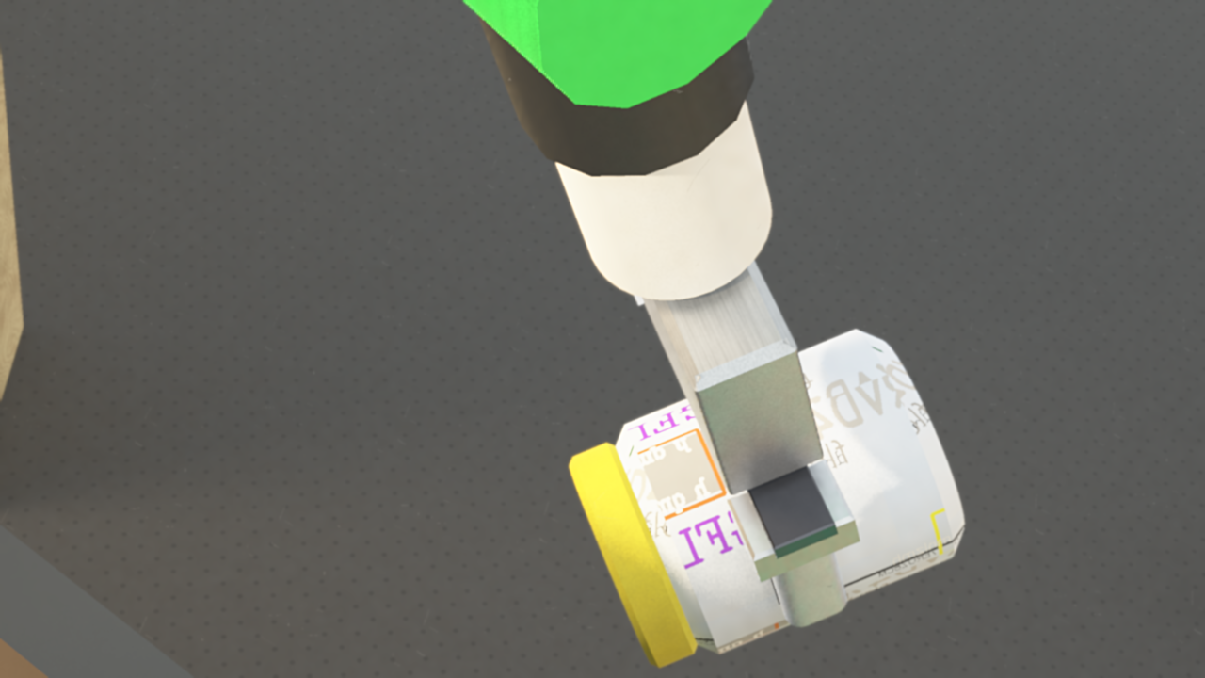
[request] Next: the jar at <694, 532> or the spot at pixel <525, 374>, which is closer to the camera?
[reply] The jar at <694, 532>, I think.
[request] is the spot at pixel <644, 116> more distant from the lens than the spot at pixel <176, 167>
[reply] no
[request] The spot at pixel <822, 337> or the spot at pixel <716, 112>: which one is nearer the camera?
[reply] That would be the spot at pixel <716, 112>.
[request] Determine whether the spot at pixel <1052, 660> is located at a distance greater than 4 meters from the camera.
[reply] no
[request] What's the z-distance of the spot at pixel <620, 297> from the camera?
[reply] 2.1 meters, roughly.
